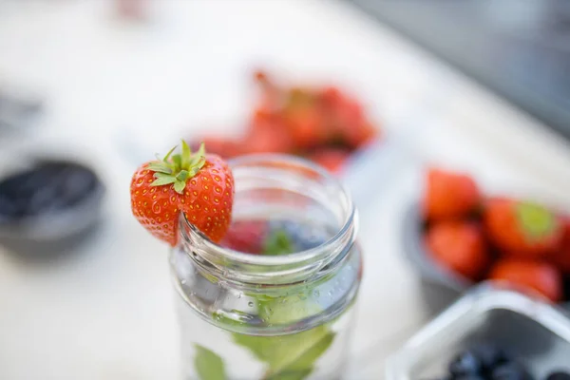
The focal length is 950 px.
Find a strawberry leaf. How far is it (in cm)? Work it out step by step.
Position in the image: (535, 220)
Endpoints: (516, 206), (551, 232)
Span in pixels = sqrt((551 - 516)^2 + (232 - 206)^2) = 44 px
Physical span: about 2.0 cm
Depth = focal length * physical span / span in pixels = 950 * 2.0 / 44 = 43.2 cm
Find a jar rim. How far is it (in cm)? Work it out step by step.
Position in the image: (298, 255)
Endpoints: (201, 243), (351, 201)
Span in pixels = sqrt((351 - 201)^2 + (243 - 201)^2) = 156 px
Physical span: about 5.6 cm
Depth = focal length * physical span / span in pixels = 950 * 5.6 / 156 = 34.1 cm
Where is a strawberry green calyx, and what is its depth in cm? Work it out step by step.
Position in the image: (178, 167)
Endpoints: (151, 183), (205, 151)
Span in pixels = sqrt((205 - 151)^2 + (183 - 151)^2) = 63 px
Physical span: about 2.2 cm
Depth = focal length * physical span / span in pixels = 950 * 2.2 / 63 = 33.2 cm
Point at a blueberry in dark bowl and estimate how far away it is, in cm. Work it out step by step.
Position in the image: (489, 355)
Endpoints: (469, 349), (506, 362)
Span in pixels = sqrt((506 - 469)^2 + (362 - 349)^2) = 39 px
Physical span: about 1.6 cm
Depth = focal length * physical span / span in pixels = 950 * 1.6 / 39 = 39.0 cm
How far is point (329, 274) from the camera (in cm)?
35.2
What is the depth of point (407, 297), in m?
0.47
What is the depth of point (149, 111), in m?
0.61
